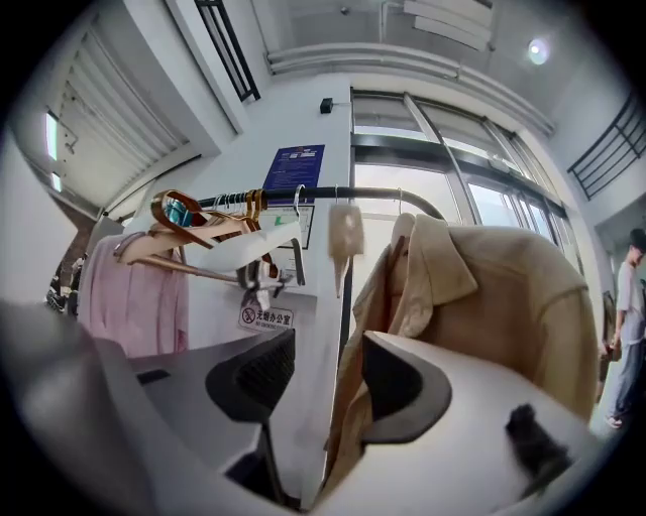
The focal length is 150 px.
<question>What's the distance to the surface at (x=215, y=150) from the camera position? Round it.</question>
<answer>Approximately 41 in</answer>
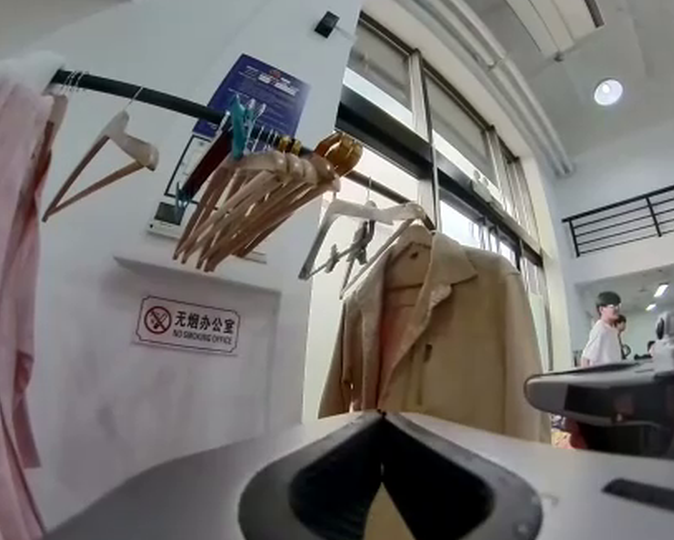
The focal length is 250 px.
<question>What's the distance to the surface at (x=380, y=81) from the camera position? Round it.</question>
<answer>Approximately 91 in</answer>
